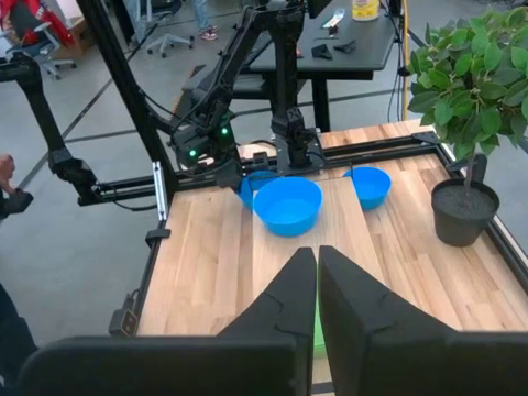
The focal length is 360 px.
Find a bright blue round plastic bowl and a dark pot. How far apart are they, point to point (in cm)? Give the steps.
Bright blue round plastic bowl: at (289, 198), depth ~ 64.5 cm
Dark pot: at (460, 226), depth ~ 66.8 cm
Offset in the image plane ~ 32.5 cm
Depth offset = 66.8 - 64.5 = 2.3 cm
Straight-line distance = sqrt(offset in the image plane**2 + depth offset**2) = sqrt(32.5**2 + 2.3**2) = 32.6 cm
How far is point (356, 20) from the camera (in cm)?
139.9
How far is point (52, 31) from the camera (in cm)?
411.5
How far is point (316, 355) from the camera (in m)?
0.520
